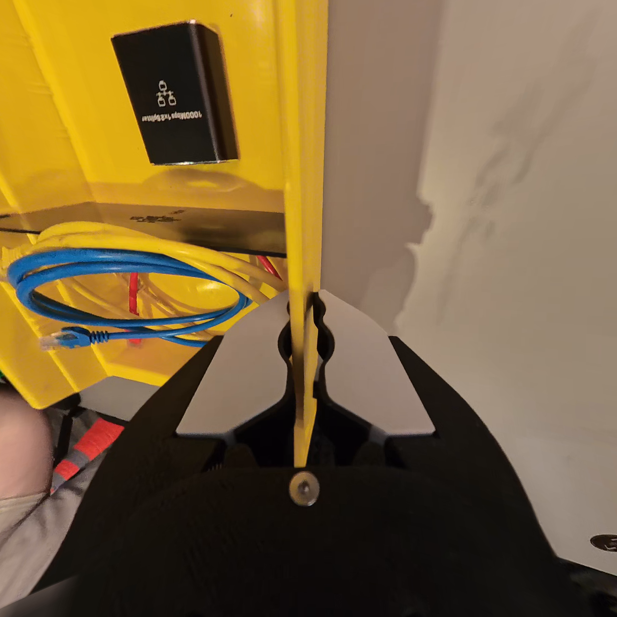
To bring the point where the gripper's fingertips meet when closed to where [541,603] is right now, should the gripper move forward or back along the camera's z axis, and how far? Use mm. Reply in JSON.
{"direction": "back", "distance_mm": 107}

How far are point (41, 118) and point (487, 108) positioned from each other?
259 millimetres

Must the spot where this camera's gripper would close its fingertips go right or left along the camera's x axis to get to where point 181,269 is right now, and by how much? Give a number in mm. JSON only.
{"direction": "left", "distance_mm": 61}

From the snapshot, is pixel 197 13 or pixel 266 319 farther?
pixel 197 13

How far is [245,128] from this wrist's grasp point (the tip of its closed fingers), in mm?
106

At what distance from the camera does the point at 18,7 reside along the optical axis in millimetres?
145

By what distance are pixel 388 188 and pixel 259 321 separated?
0.113m

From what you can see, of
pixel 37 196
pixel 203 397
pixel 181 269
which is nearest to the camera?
pixel 203 397

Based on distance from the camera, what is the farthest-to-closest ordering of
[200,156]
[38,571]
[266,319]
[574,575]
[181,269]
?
[574,575] → [38,571] → [200,156] → [181,269] → [266,319]

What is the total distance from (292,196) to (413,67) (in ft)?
0.344

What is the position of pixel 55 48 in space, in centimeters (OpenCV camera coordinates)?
(-15.1, -15.5, 15.4)

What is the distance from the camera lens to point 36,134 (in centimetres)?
16.2

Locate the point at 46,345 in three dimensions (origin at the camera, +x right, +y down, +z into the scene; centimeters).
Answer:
(-18.3, 2.6, 18.1)

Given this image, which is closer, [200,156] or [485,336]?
[200,156]

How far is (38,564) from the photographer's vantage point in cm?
33.0

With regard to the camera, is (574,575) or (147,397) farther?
(574,575)

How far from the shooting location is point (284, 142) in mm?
78

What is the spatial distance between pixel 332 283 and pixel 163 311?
0.152 metres

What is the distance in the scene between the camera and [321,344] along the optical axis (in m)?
0.105

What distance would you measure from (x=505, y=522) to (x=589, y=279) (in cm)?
17.3

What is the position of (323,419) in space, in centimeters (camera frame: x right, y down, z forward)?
(0.4, 3.3, 7.6)

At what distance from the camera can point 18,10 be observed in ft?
0.478

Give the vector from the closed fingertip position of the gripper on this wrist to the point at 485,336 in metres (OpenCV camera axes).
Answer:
(0.128, 0.027, 0.040)

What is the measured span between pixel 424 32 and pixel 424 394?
0.157 meters

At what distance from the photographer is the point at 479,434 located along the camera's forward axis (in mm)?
64

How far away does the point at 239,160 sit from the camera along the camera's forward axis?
162 mm

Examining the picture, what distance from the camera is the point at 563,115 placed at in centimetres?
12.0
